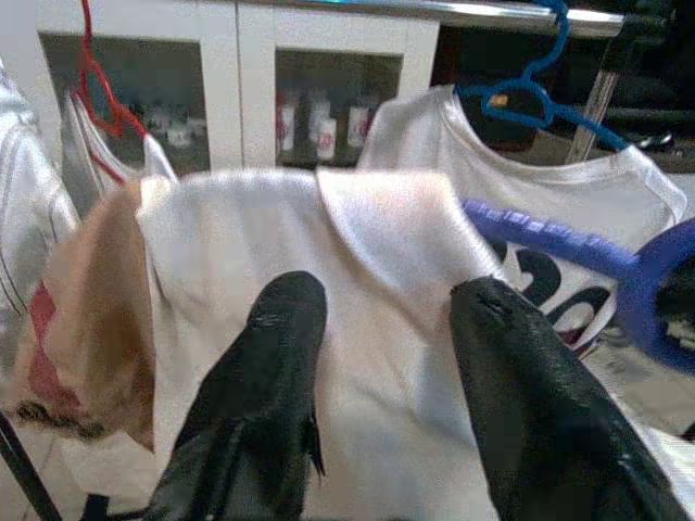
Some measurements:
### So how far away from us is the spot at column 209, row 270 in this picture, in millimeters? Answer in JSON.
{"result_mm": 131}

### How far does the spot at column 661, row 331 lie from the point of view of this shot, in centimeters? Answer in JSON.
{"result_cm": 9.5}

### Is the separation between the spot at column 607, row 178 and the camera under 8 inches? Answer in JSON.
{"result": false}

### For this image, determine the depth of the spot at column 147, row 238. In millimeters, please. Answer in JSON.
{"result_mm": 134}

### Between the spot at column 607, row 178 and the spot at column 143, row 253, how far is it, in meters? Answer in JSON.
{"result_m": 0.407}

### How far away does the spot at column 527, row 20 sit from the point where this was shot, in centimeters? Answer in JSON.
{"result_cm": 38.7}

